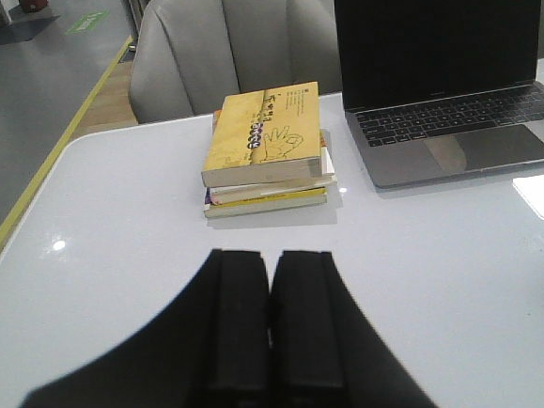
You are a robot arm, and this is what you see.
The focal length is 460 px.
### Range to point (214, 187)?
56.3 centimetres.

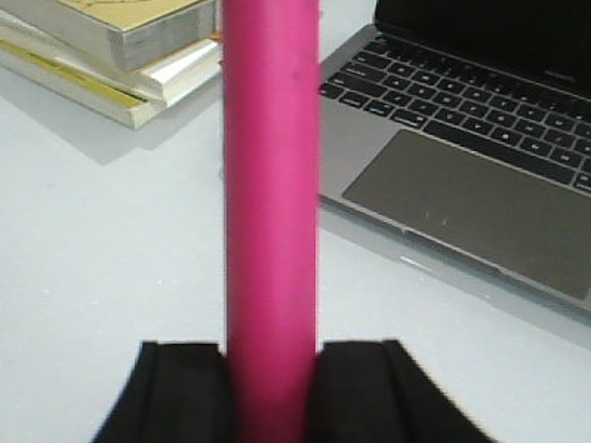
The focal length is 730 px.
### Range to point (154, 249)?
39.0 centimetres.

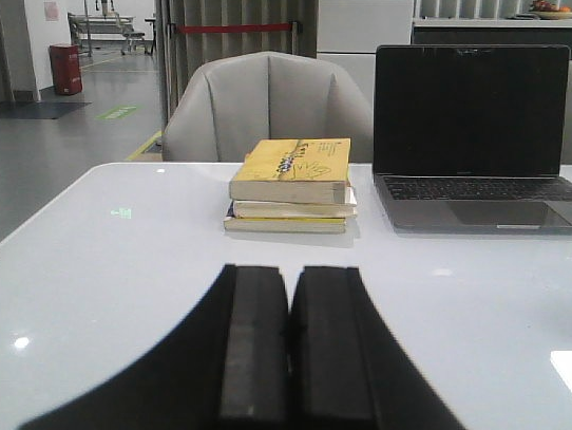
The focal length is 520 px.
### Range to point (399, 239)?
63.4 centimetres.

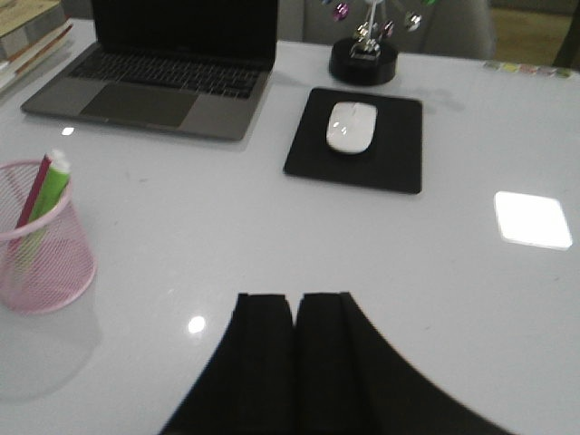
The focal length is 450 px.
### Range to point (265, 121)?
61.7 centimetres.

